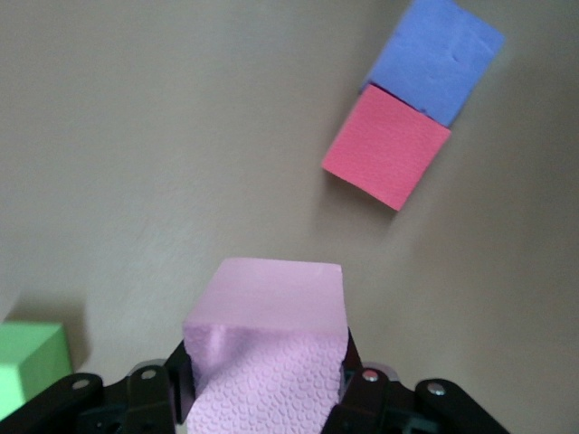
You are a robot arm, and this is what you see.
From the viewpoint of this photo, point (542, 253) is 0.300 meters away.
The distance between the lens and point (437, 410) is 0.097 meters.
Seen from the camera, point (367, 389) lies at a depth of 0.107 meters.
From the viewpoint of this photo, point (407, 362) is 0.335 meters away.
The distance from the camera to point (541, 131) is 0.274 meters.
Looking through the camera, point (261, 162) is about 0.288 meters away.
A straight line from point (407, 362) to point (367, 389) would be 0.258 meters long.
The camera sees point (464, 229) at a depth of 0.297 meters.
